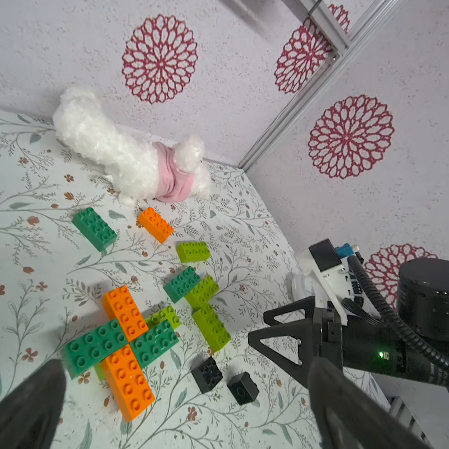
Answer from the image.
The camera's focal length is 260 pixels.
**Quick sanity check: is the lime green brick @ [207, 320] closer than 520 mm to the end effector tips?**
yes

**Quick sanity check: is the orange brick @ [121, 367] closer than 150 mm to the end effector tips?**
no

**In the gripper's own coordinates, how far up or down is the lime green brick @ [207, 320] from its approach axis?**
down: 224 mm

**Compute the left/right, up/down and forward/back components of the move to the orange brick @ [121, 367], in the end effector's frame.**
left: 79 mm, down: 178 mm and forward: 130 mm

